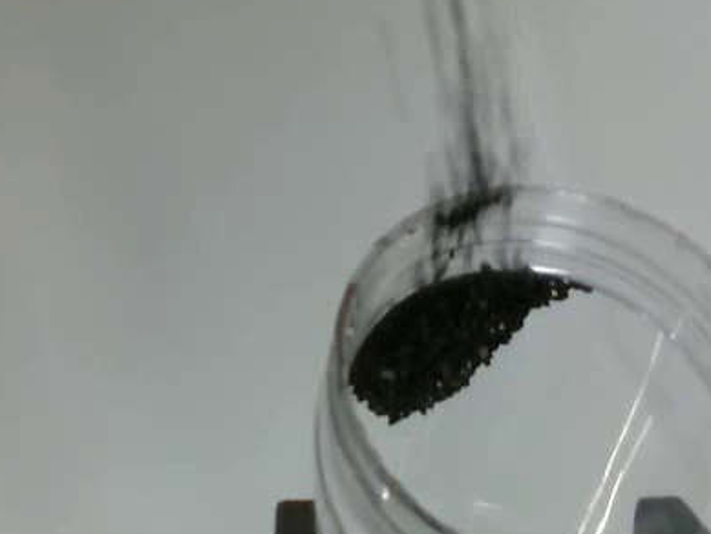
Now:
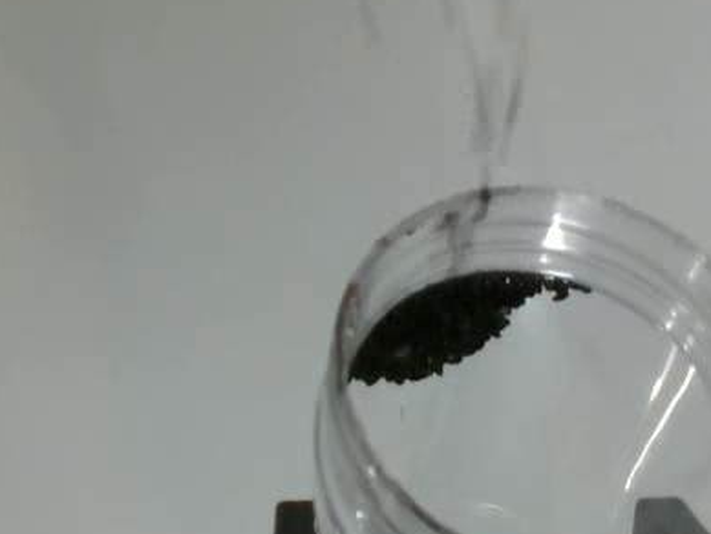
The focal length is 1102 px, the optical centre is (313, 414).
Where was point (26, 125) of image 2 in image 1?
[95, 232]
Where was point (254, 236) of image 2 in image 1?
[322, 326]
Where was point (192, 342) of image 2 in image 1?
[265, 434]
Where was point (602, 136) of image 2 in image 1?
[668, 208]
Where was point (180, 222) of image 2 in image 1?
[247, 316]
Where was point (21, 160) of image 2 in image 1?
[91, 265]
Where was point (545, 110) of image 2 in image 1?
[608, 186]
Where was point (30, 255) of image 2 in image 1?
[103, 356]
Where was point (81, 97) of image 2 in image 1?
[147, 202]
